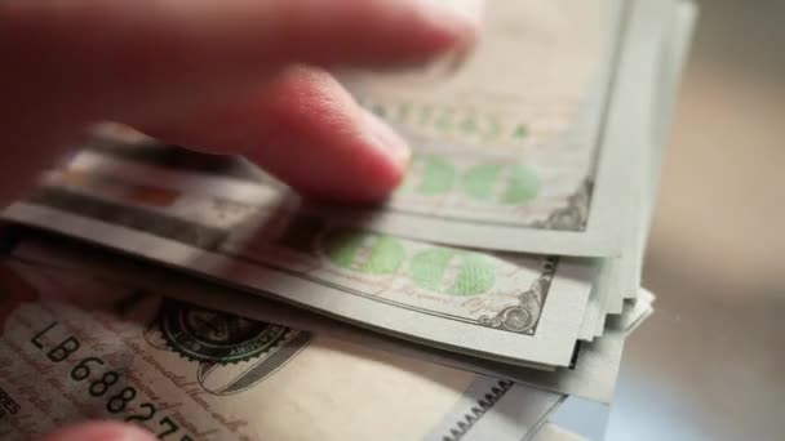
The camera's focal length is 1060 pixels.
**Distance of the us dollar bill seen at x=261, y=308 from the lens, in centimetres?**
It's 13.1 centimetres away.

